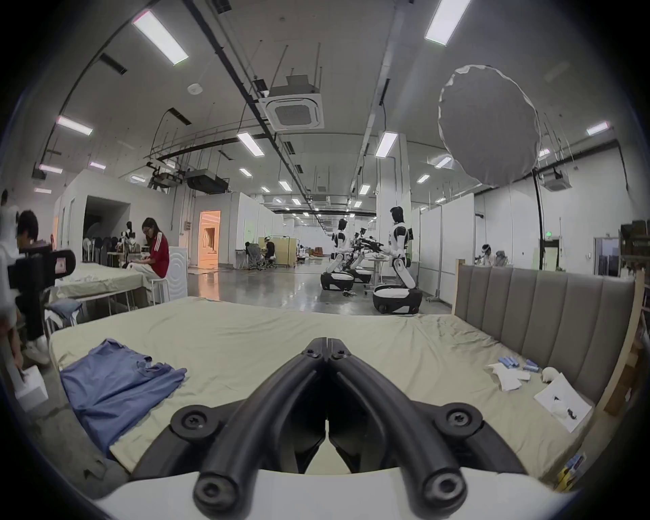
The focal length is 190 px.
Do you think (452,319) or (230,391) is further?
(452,319)

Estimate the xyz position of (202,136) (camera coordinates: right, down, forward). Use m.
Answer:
(-4.604, -4.645, 5.297)

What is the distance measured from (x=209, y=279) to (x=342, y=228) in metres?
3.916

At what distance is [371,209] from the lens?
335.10 inches

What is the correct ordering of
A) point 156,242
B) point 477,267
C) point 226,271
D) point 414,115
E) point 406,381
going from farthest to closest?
point 226,271 > point 414,115 > point 156,242 > point 477,267 > point 406,381

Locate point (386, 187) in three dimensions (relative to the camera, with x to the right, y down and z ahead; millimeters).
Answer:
(2125, -2486, 6099)

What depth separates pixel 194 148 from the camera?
4.103 metres

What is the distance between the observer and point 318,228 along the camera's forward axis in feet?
27.882

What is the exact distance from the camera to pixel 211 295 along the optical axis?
325.5 centimetres

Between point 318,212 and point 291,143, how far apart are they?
3223 mm

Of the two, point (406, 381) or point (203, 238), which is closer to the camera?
point (406, 381)

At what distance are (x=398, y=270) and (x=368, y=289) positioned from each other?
1.797m

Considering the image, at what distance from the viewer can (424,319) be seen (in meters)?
1.035

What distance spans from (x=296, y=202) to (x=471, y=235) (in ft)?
25.112

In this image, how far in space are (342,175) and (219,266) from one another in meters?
6.929

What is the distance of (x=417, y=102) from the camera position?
12.595ft

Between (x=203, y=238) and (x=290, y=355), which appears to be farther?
(x=203, y=238)

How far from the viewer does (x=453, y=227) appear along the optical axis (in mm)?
2721

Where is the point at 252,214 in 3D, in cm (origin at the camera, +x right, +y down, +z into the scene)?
(-323.4, -201.8, 803.1)

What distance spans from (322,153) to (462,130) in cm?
756.3

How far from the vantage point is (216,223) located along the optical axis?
730.9cm

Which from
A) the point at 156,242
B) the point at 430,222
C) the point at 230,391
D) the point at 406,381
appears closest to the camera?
the point at 230,391

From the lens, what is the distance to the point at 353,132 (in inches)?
233.01
